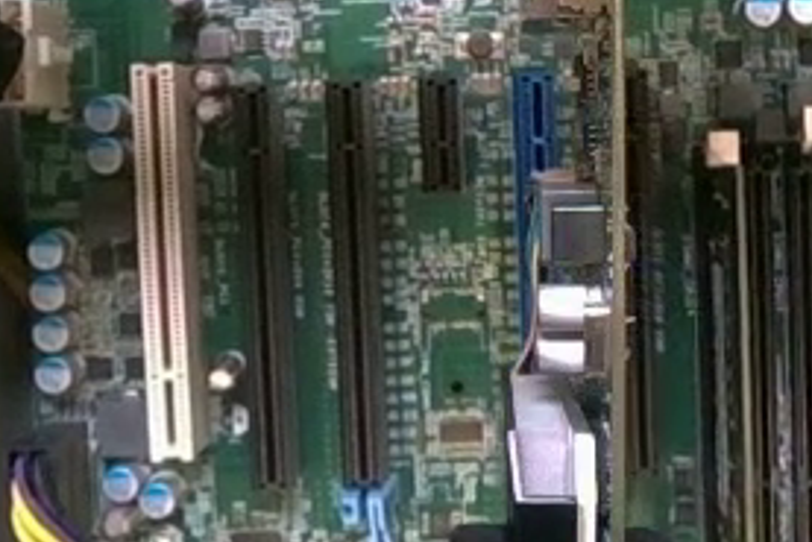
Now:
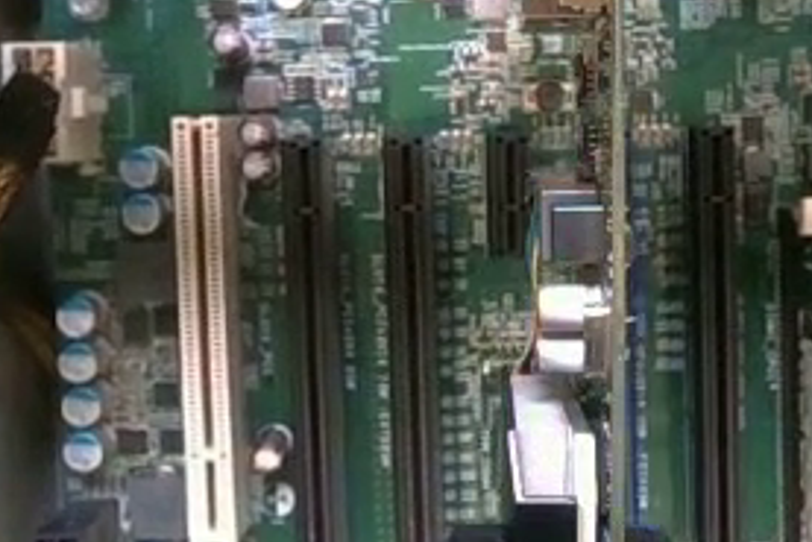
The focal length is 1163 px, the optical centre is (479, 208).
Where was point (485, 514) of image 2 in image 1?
[425, 432]
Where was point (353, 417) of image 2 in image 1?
[301, 343]
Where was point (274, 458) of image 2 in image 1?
[227, 379]
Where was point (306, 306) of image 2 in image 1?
[257, 239]
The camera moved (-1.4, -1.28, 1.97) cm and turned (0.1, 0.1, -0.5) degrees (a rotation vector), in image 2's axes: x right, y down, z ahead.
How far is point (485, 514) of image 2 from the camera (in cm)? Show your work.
Same point in image 1: (425, 432)
Lens distortion: small
Corrected for the turn = (425, 432) rotated by (-0.1, -0.1, 0.5) degrees = (421, 434)
Parallax in y = 434 - 514 = -80 px
Pixels from centre = 434 - 208 = 226 px
Depth = (focal length · move down - pixels from centre · move ahead) / parallax = (1163 · (-1.28) - 226 · 1.97) / (-80) = (-1488.64 - 445.22) / (-80) = -1933.86 / (-80) = 24.2 cm
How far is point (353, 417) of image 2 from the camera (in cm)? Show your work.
Same point in image 1: (301, 343)
Lens distortion: small
Corrected for the turn = (301, 343) rotated by (-0.1, -0.1, 0.5) degrees = (298, 344)
Parallax in y = 344 - 417 = -73 px
Pixels from centre = 344 - 208 = 136 px
Depth = (focal length · move down - pixels from centre · move ahead) / parallax = (1163 · (-1.28) - 136 · 1.97) / (-73) = (-1488.64 - 267.92) / (-73) = -1756.56 / (-73) = 24.1 cm
